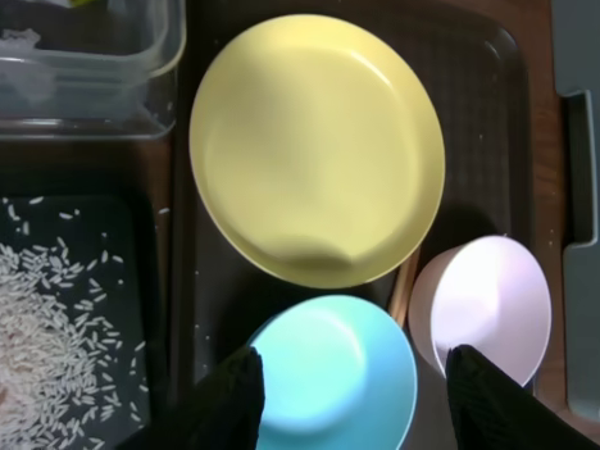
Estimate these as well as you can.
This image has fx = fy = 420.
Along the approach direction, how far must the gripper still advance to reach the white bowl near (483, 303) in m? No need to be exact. 0.22 m.
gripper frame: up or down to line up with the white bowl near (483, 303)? Down.
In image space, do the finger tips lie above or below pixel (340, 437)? Above.
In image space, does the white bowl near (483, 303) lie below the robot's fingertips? No.
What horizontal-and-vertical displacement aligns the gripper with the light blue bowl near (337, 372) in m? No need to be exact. 0.01 m to the left / 0.15 m down.
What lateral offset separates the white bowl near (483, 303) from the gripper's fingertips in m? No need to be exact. 0.11 m to the right.
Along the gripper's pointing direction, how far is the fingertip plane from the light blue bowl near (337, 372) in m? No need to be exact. 0.15 m.
